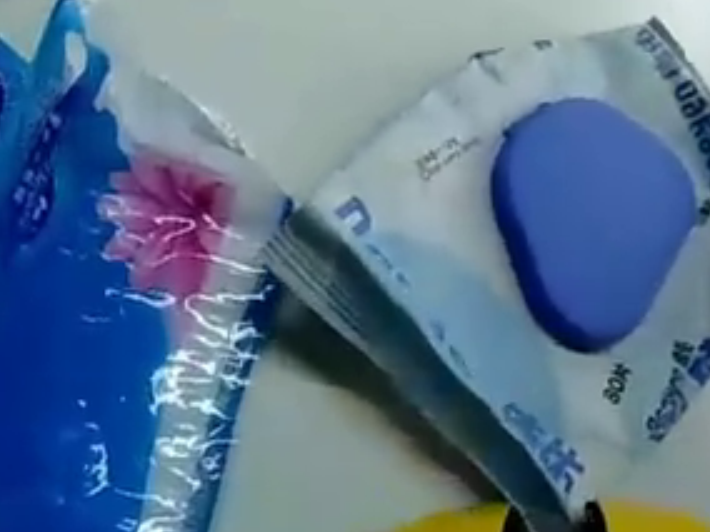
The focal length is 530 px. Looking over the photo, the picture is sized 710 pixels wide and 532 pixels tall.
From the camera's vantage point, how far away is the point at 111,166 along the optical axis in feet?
0.380

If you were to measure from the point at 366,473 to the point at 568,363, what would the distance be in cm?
6.3

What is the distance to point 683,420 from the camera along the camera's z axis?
0.471ft

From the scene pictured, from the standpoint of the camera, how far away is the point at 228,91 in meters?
0.141

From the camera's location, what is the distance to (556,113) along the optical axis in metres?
0.162

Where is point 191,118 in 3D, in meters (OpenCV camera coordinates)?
(-0.045, -0.037, 0.130)

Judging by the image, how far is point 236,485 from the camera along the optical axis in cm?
10.3

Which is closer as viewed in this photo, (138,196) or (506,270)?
(138,196)

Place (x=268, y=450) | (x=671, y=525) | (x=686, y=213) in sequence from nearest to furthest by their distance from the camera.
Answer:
(x=671, y=525) < (x=268, y=450) < (x=686, y=213)

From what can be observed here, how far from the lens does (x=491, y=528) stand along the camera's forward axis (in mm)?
93

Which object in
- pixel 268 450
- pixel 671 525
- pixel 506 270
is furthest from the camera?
pixel 506 270

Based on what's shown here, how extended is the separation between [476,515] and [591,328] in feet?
0.207

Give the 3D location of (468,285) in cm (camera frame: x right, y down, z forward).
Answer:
(2.8, 0.5, 12.9)

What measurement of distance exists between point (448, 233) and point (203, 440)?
77 mm

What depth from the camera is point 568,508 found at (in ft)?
0.351

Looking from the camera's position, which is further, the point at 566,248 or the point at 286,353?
the point at 566,248

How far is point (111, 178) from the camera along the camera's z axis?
0.376ft

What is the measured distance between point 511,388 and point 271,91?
4.07 inches

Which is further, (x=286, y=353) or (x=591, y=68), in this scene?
(x=591, y=68)

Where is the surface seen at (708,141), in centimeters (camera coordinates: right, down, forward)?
(15.1, -5.8, 19.0)

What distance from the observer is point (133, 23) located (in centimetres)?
14.0

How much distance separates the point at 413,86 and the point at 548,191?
0.055m

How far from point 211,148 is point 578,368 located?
11.3 cm
